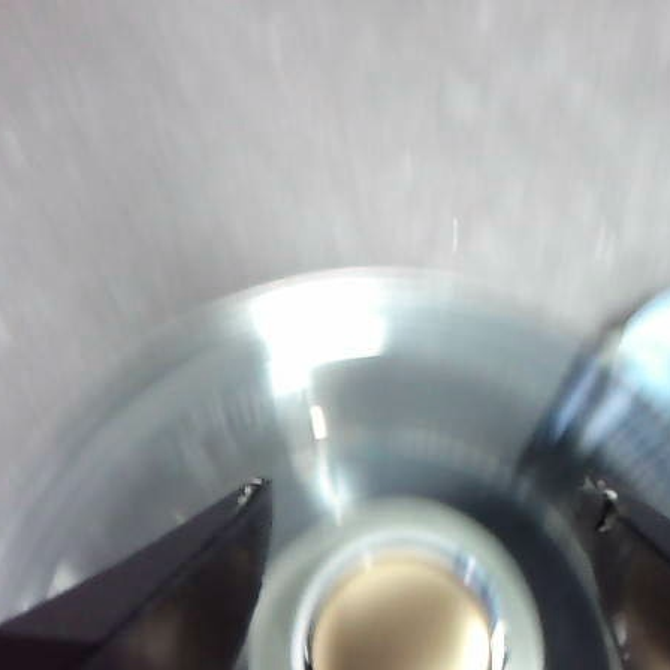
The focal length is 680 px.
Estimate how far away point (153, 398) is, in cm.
23.0
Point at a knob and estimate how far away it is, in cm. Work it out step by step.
Location: (394, 645)
Edges: (311, 634), (489, 634)
Span in pixels = 489 − 311 = 178 px
Actual span ≈ 3.8 cm
Distance = focal length × actual span ÷ span in pixels = 680 × 3.8 ÷ 178 = 14.5 cm
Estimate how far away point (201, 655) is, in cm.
9.9
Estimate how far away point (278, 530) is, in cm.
26.5
